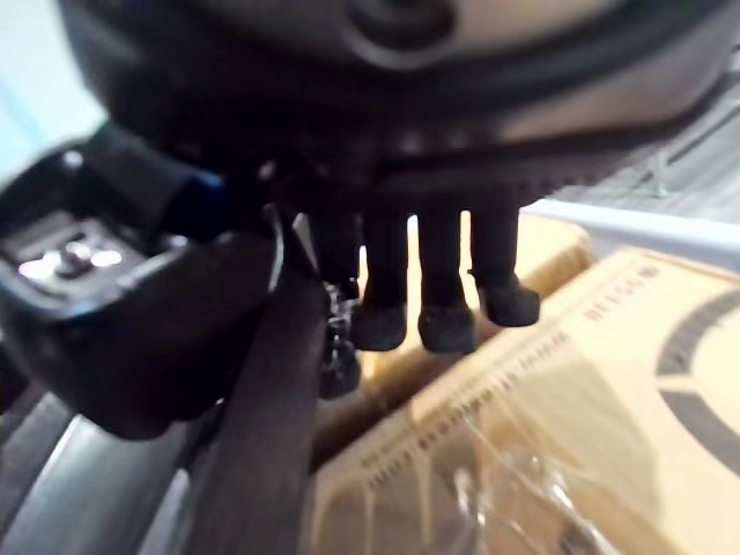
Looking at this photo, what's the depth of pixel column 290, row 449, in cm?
About 6.1 cm from the camera.

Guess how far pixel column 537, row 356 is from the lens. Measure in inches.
I'd say 6.2 in.

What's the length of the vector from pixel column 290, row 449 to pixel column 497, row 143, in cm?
Looks like 6.0 cm.

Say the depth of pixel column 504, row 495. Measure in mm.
I'd say 122 mm.

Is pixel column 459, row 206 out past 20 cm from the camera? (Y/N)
N

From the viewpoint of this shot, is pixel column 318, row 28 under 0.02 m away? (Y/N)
N

